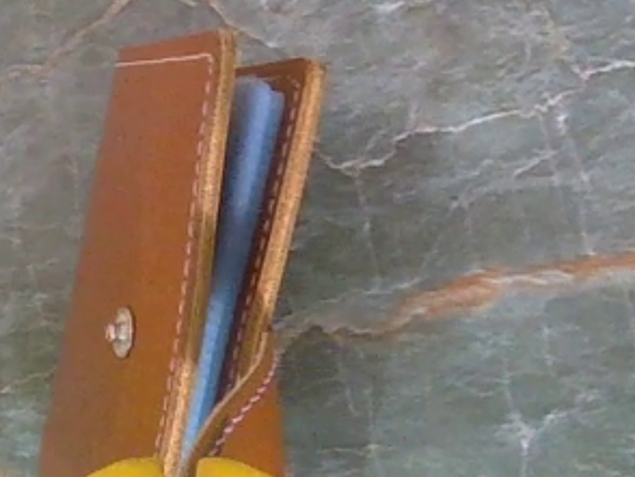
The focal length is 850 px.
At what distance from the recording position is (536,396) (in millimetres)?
149

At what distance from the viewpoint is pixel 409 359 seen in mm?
160

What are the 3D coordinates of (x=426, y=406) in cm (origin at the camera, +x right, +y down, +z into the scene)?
(1.9, 3.0, 15.8)

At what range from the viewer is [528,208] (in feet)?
0.498

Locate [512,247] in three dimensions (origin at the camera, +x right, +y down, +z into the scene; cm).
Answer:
(3.3, 0.1, 15.3)

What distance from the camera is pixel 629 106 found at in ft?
0.477

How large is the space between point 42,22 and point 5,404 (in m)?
0.100

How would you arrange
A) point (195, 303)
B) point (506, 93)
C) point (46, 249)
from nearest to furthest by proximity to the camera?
1. point (195, 303)
2. point (506, 93)
3. point (46, 249)

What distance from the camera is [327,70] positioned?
0.172m

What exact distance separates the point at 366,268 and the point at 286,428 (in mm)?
36

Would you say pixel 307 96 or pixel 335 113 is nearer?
pixel 307 96

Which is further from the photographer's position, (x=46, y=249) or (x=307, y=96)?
(x=46, y=249)

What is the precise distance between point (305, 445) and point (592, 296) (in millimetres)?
61

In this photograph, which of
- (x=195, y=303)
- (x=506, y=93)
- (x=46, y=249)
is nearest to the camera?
(x=195, y=303)

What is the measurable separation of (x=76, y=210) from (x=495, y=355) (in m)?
0.105

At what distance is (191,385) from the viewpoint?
11.7 cm

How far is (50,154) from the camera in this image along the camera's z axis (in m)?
0.208

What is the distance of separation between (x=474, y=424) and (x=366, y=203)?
44mm

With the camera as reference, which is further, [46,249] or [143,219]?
[46,249]

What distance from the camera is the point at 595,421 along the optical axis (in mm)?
145

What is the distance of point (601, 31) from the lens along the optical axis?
0.486ft

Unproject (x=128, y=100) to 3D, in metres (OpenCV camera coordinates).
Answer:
(-0.031, -0.022, 0.133)

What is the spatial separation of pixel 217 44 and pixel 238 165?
18 millimetres
